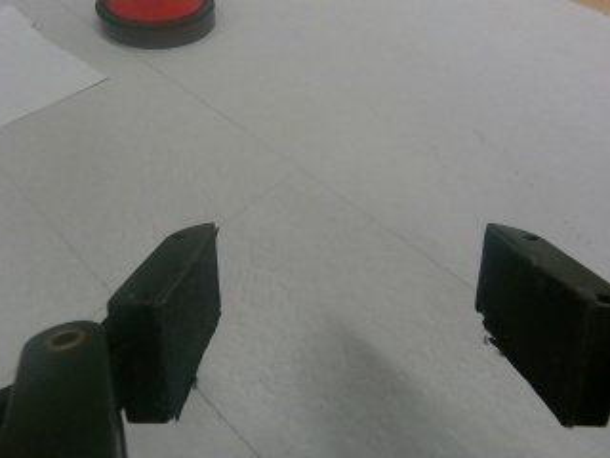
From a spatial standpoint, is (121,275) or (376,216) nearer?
(121,275)

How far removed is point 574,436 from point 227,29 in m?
0.265

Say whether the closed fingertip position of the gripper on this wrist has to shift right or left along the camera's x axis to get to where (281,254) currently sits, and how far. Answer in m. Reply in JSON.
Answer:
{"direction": "left", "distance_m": 0.020}

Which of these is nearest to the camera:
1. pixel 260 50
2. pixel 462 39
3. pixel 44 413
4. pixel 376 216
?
pixel 44 413

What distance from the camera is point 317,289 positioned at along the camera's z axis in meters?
0.150

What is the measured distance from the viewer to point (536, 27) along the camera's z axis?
28.8 cm

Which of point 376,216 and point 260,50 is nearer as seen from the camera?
point 376,216

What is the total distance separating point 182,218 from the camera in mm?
165

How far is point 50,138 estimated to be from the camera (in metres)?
0.189

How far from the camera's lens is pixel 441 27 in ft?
0.912

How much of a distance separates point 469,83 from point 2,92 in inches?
9.82

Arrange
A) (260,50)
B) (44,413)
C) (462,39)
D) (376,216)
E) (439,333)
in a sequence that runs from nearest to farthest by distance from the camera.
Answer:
(44,413)
(439,333)
(376,216)
(260,50)
(462,39)

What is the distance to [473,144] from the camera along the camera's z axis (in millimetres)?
206

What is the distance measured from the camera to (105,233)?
159 millimetres

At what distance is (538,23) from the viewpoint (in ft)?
0.959

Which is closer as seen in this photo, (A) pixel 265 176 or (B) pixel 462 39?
(A) pixel 265 176

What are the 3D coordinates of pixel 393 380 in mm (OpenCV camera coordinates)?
(28, 48, 131)

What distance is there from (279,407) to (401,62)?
20.8cm

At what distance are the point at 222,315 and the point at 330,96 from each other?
13.6 centimetres

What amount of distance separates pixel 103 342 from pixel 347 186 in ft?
0.438

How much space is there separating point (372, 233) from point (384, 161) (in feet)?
0.145

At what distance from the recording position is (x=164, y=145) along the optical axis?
0.625 feet

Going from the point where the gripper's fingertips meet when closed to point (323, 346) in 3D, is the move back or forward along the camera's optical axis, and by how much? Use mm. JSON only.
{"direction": "forward", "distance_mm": 24}

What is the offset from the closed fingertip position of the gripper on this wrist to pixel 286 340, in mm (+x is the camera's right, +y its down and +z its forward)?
(-17, 30, 25)

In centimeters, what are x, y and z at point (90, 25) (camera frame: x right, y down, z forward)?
(-13.0, -12.3, 25.1)

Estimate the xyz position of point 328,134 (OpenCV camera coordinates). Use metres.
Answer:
(0.012, -0.046, 0.203)

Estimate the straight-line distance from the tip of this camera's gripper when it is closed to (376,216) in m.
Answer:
0.064
